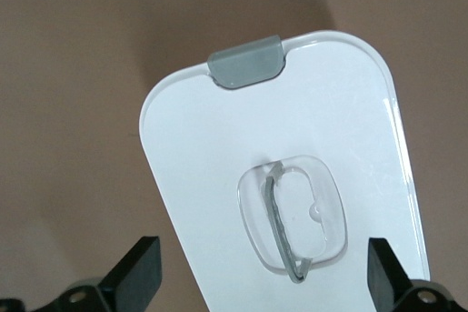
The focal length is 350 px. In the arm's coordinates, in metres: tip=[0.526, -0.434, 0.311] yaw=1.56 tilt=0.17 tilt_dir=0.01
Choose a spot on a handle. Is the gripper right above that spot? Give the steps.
Handle: at (276, 221)
Going straight down, the gripper lands at: (274, 145)
Error right in the image ~ 0.001 m
Error up in the image ~ -0.070 m
Image right, in the arm's axes = (cos(yaw), sin(yaw)) = (cos(1.56), sin(1.56)) = (0.011, 1.000)
Image up, in the arm's axes = (-sin(yaw), cos(yaw)) = (-1.000, 0.011)
Move = error right * image right + error up * image up = 0.001 * (0.011, 1.000) + (-0.070) * (-1.000, 0.011) = (0.070, 0.000) m
Target = tip + move = (0.526, -0.434) + (0.070, 0.000) = (0.596, -0.434) m
Distance to move = sqrt(0.070**2 + 0.000**2) = 0.070 m
Lined up (within 0.02 m)? 0.070 >= 0.02, so no
